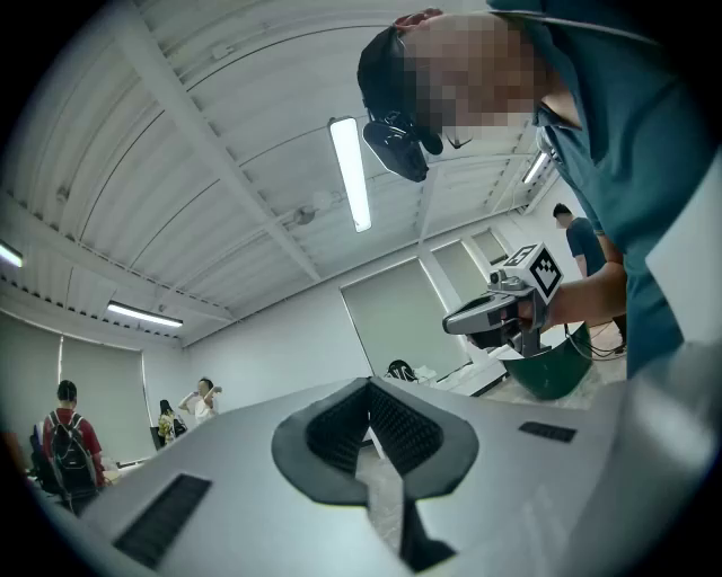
**Question:** Camera distance of the spot at pixel x=316, y=251, in centimetres?
**Answer:** 243 cm.

**Question:** Where along the depth axis is the spot at pixel x=363, y=340, counting from the camera, in centimetres?
**Answer:** 275 cm.

**Question:** How far into the scene is the spot at pixel x=270, y=311, counting from the camera, in centimetres?
**Answer:** 290 cm.

**Question:** Which is further into the scene, the spot at pixel x=371, y=159 or the spot at pixel x=254, y=310?
**Answer:** The spot at pixel x=254, y=310.

**Question:** how far between the spot at pixel x=342, y=206 and the spot at pixel x=270, y=311
(in centimetres)
**Answer:** 226 cm.

**Question:** Tell me whether the spot at pixel x=371, y=268 is closer to the camera than the spot at pixel x=342, y=206. Return a boolean.
**Answer:** False

**Question:** Based on this photo, what's the distance between the spot at pixel x=254, y=310 and the spot at pixel x=371, y=268, in centimetres?
**Answer:** 225 cm.

**Question:** What distance separates the spot at pixel x=316, y=251 from the spot at pixel x=363, y=340, in centimetres?
**Answer:** 160 cm.

